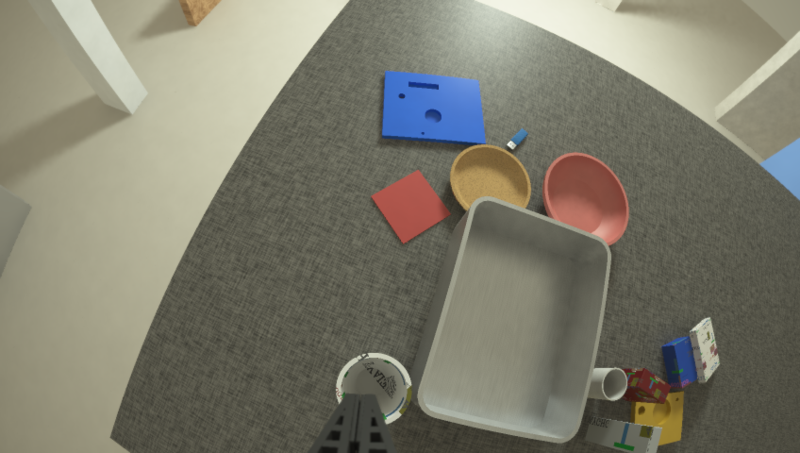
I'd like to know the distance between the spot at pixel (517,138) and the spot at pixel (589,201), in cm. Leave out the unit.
15
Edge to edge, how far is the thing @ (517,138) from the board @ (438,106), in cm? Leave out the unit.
4
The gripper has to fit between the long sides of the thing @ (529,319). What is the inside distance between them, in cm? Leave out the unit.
18
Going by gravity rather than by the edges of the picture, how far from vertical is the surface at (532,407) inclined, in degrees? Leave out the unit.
90
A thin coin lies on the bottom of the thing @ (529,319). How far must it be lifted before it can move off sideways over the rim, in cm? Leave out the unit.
8
